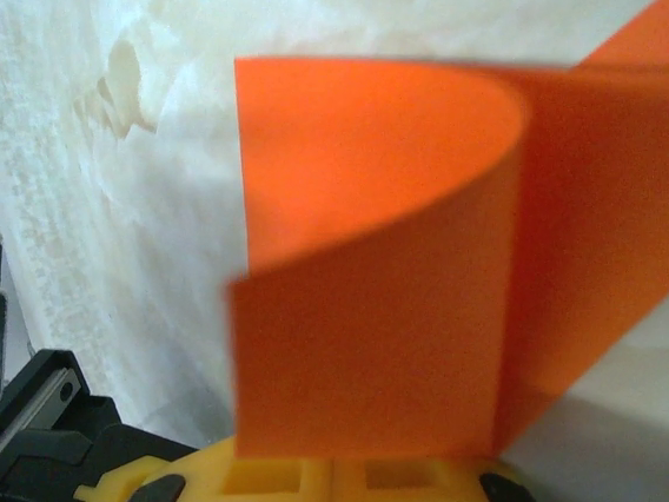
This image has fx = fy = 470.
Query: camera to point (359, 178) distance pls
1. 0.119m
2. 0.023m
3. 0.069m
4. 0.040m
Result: 3
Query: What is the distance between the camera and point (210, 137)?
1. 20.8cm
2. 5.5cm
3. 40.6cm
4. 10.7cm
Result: 4
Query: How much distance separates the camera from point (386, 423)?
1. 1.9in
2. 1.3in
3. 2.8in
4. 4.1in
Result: 3
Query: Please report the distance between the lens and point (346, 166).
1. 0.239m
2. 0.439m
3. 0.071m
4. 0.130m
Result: 3
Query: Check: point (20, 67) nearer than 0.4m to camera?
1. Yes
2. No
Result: 1
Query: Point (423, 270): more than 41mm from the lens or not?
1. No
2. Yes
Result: 2
